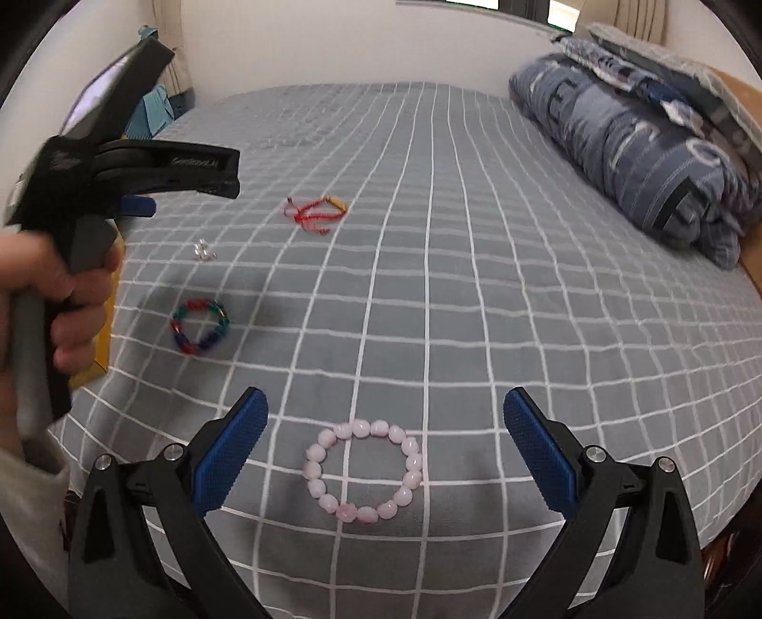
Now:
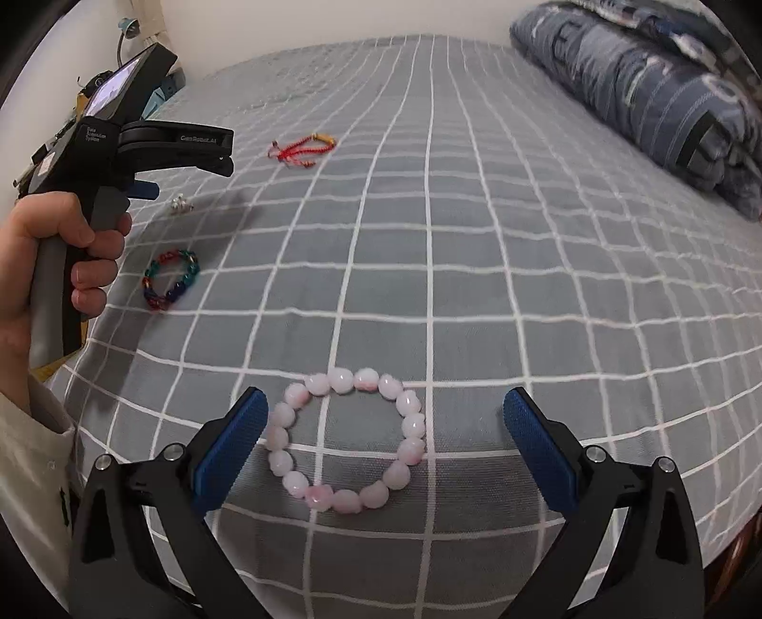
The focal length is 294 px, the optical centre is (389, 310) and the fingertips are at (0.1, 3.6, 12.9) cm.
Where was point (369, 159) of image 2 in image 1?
[377, 231]
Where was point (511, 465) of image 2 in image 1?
[485, 490]
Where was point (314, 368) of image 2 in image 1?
[339, 419]
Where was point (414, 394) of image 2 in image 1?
[415, 440]
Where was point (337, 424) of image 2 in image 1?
[357, 460]
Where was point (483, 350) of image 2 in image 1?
[465, 408]
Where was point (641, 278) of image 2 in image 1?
[599, 347]
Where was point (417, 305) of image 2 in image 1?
[417, 372]
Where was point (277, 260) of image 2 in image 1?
[303, 326]
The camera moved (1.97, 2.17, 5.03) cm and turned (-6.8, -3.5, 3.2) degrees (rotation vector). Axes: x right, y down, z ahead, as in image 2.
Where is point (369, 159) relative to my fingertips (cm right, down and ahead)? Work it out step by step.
Same point in image 1: (377, 231)
Lens distortion: too large to triangulate
Estimated depth ≈ 25.9 cm
Right of the camera ≈ -2.0 cm
Down from the camera ≈ -14.7 cm
From the fingertips = (right, down, depth) - fingertips = (-2.0, -14.7, 25.9) - (0.1, 3.6, 12.9) = (-2.1, -18.3, 13.0) cm
Would the fingertips close on that exact spot? no
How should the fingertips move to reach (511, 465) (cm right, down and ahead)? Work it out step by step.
Same point in image 1: (485, 490)
Lens distortion: too large to triangulate
Estimated depth ≈ 10.9 cm
Right of the camera ≈ 5.4 cm
Down from the camera ≈ 6.9 cm
From the fingertips = (right, down, depth) - fingertips = (5.4, 6.9, 10.9) - (0.1, 3.6, 12.9) = (5.3, 3.3, -2.0) cm
Would the fingertips close on that exact spot? no
